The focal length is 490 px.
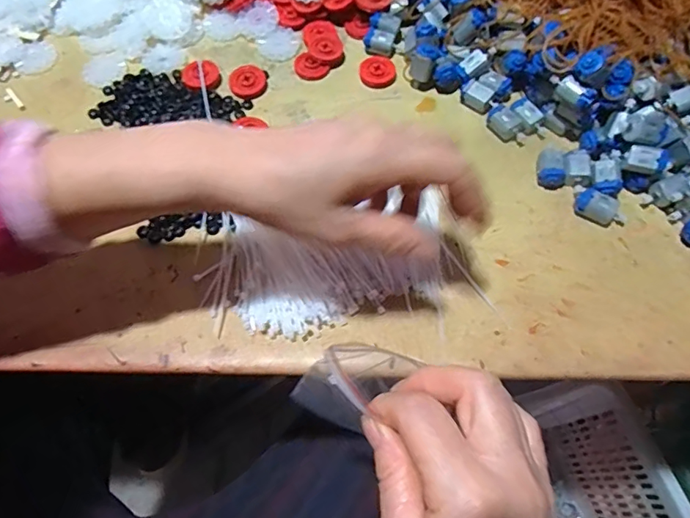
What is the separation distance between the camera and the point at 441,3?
0.432 m

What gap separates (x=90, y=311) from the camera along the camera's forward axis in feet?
1.134

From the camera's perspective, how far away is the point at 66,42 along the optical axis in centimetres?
46.5

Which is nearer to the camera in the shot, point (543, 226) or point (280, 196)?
point (280, 196)

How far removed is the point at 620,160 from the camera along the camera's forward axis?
36.7 centimetres

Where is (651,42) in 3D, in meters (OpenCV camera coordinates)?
(0.239, -0.169, 0.385)

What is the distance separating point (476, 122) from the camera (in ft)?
1.373

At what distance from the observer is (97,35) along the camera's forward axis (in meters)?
0.463

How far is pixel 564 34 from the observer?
37.6 centimetres

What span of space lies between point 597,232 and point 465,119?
0.462ft

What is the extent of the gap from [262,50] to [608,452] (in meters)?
0.770

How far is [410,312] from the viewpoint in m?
0.341

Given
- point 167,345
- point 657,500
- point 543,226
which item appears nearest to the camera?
point 167,345

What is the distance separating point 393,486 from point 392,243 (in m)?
0.118

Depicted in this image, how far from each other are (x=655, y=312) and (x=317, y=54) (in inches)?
13.44

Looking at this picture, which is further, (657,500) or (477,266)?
(657,500)

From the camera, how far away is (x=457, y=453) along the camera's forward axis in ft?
0.641

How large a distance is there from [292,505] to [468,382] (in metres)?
0.321

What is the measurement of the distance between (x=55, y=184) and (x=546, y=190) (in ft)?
1.105

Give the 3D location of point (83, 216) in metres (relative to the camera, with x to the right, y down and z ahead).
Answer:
(-0.131, -0.021, 0.240)

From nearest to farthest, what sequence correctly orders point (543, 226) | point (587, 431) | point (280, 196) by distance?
1. point (280, 196)
2. point (543, 226)
3. point (587, 431)

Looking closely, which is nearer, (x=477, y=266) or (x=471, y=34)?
(x=477, y=266)

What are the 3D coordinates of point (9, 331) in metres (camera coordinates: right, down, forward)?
(-0.238, 0.051, 0.339)
